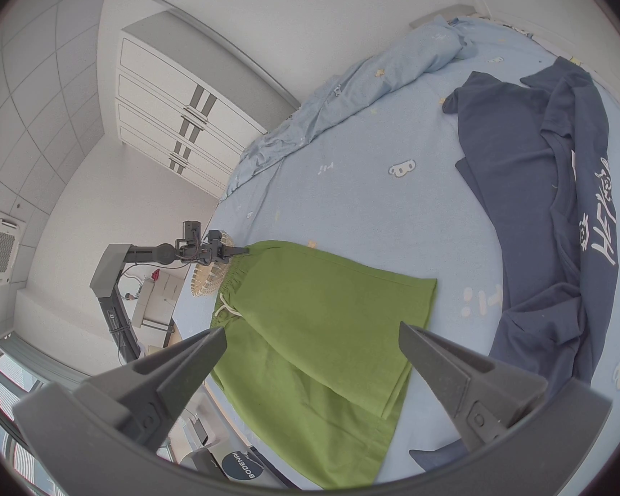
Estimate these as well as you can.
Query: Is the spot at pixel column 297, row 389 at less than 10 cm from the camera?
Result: No
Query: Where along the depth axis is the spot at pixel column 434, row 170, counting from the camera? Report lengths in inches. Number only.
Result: 10
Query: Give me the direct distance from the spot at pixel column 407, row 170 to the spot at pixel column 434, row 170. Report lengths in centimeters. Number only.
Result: 5
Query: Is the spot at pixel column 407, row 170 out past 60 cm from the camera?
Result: No
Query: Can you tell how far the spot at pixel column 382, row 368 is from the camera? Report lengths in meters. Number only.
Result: 0.16
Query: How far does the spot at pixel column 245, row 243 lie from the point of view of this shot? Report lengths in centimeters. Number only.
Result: 64
